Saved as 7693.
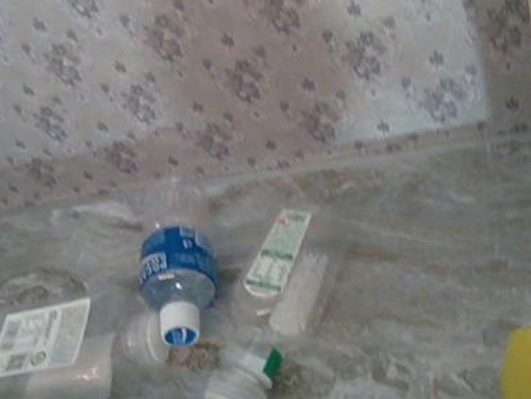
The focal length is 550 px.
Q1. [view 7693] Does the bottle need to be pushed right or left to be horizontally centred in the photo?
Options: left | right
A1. right

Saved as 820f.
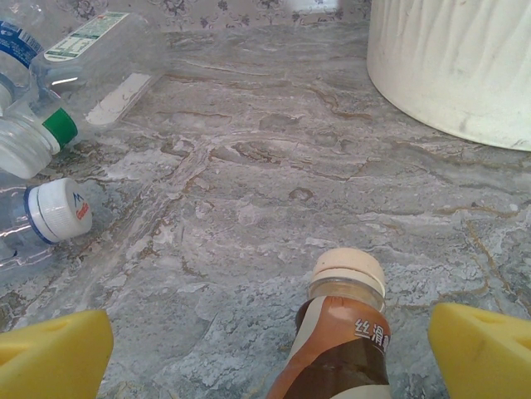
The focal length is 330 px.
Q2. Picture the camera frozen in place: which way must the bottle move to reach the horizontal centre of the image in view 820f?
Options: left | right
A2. right

